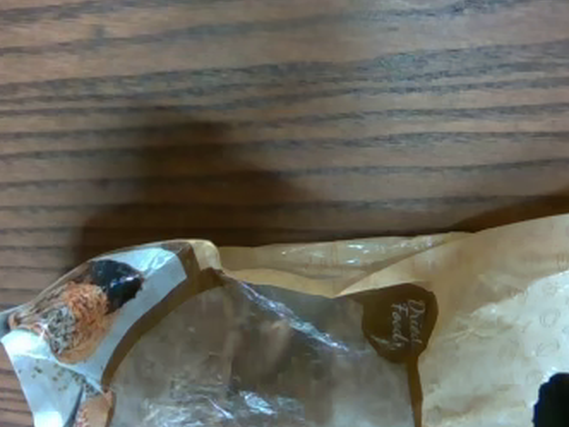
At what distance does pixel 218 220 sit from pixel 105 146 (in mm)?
41

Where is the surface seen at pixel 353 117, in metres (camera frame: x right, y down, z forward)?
(0.020, -0.028, 0.161)

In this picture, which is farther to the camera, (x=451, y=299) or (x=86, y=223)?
(x=86, y=223)

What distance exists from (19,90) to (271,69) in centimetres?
7.6

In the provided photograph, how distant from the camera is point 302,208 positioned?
170 millimetres

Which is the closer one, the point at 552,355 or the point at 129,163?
the point at 552,355

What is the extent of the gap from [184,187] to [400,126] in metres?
0.067

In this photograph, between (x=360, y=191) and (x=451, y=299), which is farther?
(x=360, y=191)

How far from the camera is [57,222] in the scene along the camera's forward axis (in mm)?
175

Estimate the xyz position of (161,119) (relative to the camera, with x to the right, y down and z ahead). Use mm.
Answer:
(-36, -28, 163)

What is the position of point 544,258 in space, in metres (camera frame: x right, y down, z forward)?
(0.065, 0.011, 0.140)

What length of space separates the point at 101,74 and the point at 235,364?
9.1cm

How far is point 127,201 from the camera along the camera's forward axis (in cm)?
17.1

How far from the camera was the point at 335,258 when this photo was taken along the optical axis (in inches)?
6.83

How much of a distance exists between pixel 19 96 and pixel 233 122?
65mm

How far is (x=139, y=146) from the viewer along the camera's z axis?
0.166m

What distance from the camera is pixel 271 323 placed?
14.7cm

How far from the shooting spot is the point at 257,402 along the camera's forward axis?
0.475 ft

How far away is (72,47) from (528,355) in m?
0.151

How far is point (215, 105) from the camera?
16.2cm

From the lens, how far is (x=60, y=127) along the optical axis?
0.543ft
